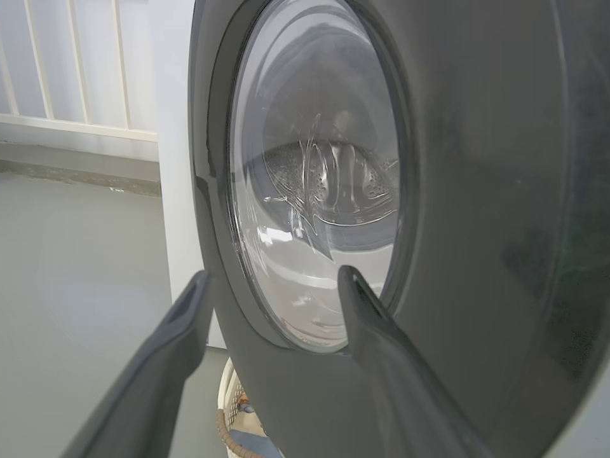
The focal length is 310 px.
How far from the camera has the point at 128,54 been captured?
42.80 inches

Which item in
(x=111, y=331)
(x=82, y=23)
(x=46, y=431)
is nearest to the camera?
(x=46, y=431)

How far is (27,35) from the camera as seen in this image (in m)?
1.040

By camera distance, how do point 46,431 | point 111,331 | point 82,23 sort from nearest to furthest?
point 46,431 → point 111,331 → point 82,23

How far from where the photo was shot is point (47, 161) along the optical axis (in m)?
1.206

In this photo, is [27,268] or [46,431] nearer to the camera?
[46,431]

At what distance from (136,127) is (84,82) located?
25.0cm

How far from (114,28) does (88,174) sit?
0.557m

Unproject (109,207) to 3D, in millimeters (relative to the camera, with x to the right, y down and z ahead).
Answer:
(-706, -76, 1079)

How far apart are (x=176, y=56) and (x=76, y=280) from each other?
0.653 m

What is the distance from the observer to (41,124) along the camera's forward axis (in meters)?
1.208

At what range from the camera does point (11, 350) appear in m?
0.549

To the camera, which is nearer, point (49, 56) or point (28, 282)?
point (28, 282)

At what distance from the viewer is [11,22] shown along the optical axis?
1017 millimetres

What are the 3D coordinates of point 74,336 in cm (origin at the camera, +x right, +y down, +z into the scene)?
(-46.8, 21.9, 60.1)

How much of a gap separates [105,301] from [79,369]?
0.184 m

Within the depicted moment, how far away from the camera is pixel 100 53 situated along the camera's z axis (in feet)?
3.575

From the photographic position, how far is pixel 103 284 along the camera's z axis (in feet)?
2.445

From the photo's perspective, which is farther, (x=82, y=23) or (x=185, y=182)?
(x=82, y=23)

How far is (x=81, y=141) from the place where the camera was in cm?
129.6

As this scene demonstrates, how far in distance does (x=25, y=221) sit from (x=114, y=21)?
2.485 ft

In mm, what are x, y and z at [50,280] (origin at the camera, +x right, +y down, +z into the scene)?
(-628, 129, 725)

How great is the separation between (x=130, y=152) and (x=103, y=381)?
1.076m
